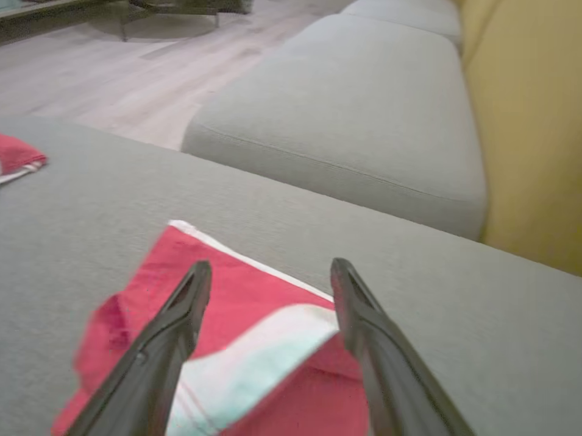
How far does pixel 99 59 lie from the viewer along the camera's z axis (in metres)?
1.636

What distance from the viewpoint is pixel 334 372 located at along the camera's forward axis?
0.198 metres

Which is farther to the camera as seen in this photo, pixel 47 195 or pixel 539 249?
pixel 539 249

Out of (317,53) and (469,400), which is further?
(317,53)

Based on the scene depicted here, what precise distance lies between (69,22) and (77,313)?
9.189 feet

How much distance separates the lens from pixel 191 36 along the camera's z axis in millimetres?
2096

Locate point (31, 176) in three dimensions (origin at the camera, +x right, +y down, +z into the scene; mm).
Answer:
(-294, -48, 317)

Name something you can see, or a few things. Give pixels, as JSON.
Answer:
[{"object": "red shorts", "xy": [240, 303]}]

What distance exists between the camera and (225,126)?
0.541 meters

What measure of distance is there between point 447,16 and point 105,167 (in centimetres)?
204.4

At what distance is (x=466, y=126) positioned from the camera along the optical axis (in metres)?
0.650

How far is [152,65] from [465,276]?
1867 mm

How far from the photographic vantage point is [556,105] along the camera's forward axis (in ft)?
1.602

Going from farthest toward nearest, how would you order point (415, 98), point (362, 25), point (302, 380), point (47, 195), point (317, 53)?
1. point (362, 25)
2. point (317, 53)
3. point (415, 98)
4. point (47, 195)
5. point (302, 380)

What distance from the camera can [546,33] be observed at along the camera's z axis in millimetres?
633

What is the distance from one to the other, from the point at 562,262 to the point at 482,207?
13.3 cm

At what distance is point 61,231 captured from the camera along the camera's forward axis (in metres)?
0.262

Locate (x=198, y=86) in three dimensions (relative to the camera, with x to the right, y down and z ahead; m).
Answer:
(-0.462, -0.652, 1.512)
